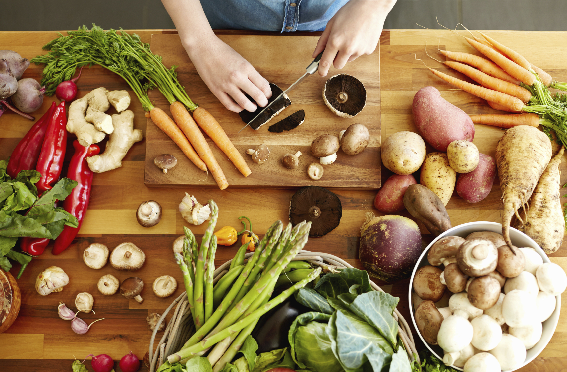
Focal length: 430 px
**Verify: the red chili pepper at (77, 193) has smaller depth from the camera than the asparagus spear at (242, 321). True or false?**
false

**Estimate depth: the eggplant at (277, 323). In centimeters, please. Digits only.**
60.3

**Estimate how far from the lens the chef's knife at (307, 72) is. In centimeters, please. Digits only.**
72.3

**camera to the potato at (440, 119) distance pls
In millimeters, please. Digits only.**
734

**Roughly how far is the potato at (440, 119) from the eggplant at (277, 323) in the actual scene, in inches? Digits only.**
17.0

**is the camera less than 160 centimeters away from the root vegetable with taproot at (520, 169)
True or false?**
true

